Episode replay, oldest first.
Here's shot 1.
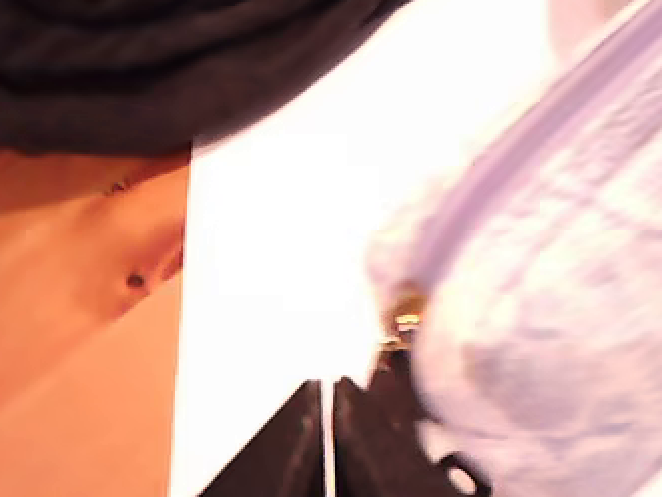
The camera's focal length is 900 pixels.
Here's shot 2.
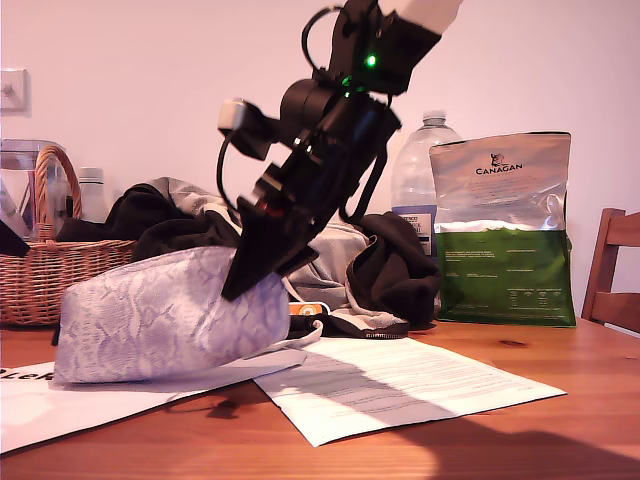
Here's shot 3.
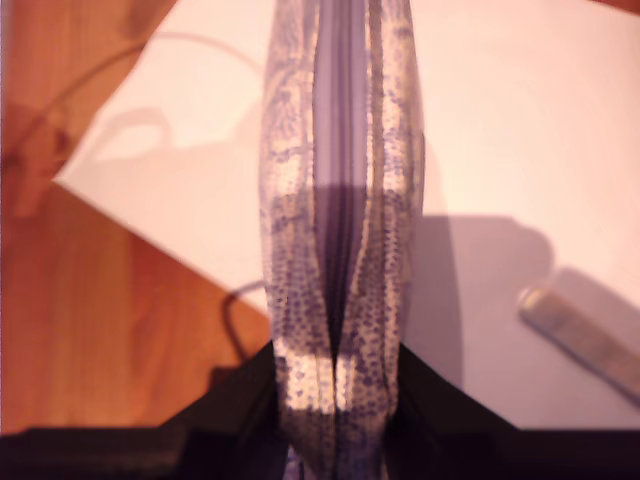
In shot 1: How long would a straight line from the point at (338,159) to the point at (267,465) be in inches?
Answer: 8.1 inches
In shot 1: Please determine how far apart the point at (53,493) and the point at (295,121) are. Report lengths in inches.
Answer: 5.6 inches
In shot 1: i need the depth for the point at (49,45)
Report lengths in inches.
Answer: 11.6 inches
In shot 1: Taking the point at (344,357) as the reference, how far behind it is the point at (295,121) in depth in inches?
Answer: 2.0 inches
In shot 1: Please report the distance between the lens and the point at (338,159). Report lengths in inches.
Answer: 11.8 inches
